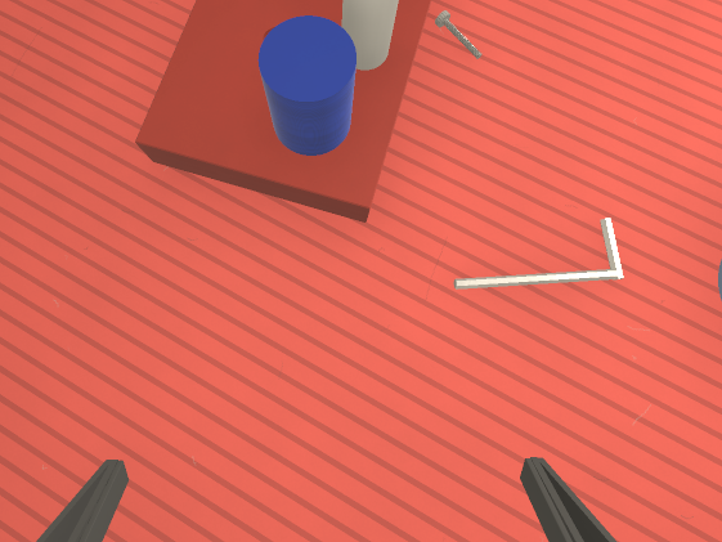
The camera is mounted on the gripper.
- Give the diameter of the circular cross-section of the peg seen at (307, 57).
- 32 mm.
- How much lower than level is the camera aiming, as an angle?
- 79°.
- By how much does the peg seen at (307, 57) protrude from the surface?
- 40 mm.
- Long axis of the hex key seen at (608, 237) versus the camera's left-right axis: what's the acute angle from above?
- 5°.
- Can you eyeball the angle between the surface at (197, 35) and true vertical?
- 90°.
